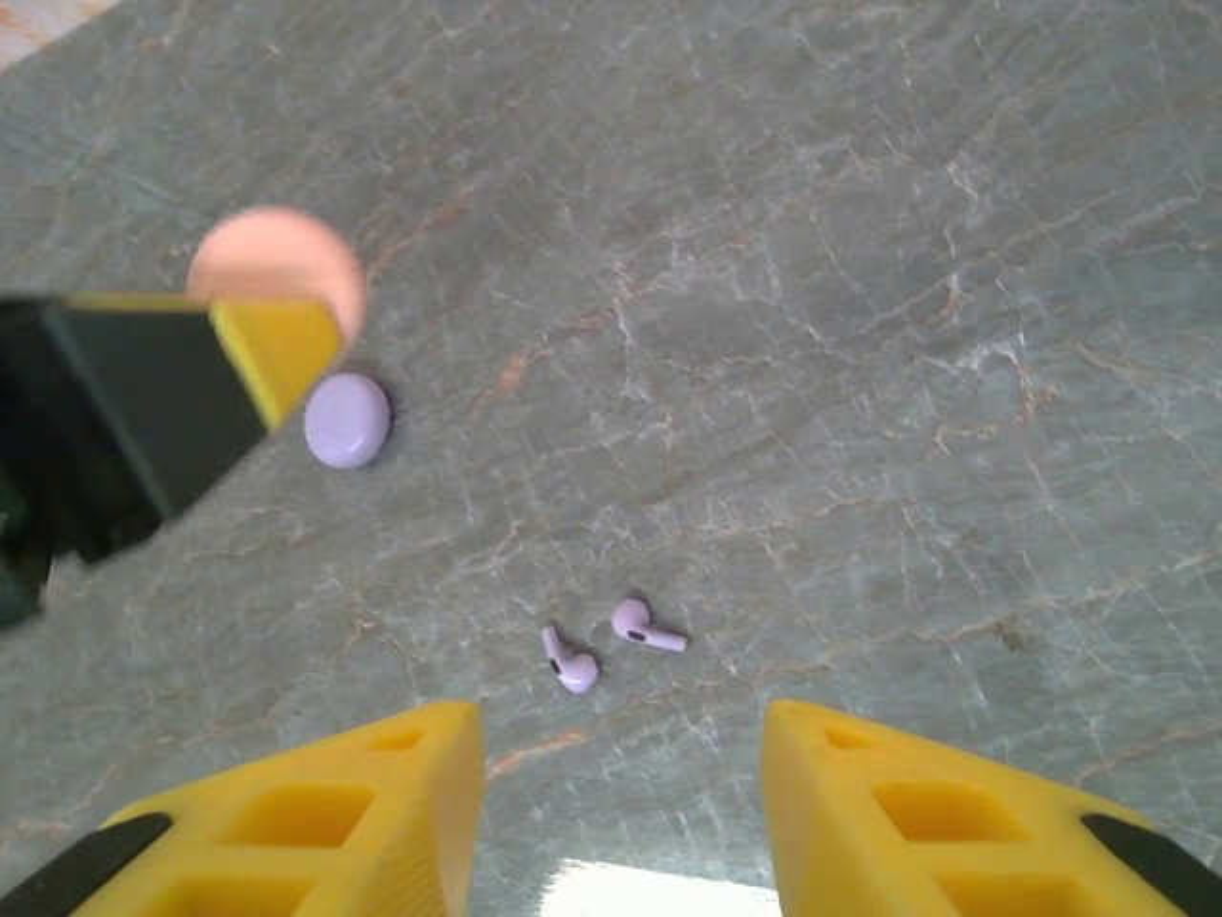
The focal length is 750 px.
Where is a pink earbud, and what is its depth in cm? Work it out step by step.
Location: (631, 619)
Edges: (616, 611), (686, 646)
Size in the image = sqrt((686 - 616)**2 + (646 - 611)**2) = 78 px
True size ~ 3.2 cm
Depth = focal length * true size / size in the image = 750 * 3.2 / 78 = 30.8 cm
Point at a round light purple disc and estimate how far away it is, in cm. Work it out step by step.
Location: (350, 409)
Edges: (346, 373), (346, 469)
Size in the image = 469 - 373 = 96 px
True size ~ 4.9 cm
Depth = focal length * true size / size in the image = 750 * 4.9 / 96 = 38.3 cm
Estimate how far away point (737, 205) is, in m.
0.320
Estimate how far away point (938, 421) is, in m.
0.275
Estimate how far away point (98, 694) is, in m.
0.468
